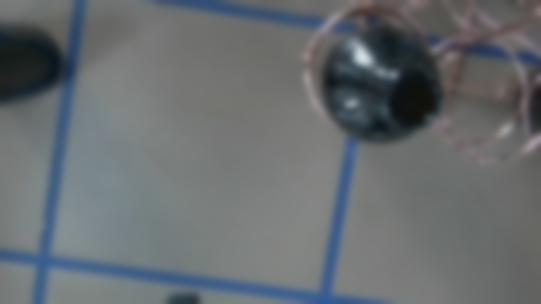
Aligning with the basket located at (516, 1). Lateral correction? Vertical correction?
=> 15 centimeters right and 10 centimeters up.
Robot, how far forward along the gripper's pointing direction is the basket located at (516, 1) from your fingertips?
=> Approximately 36 centimeters.
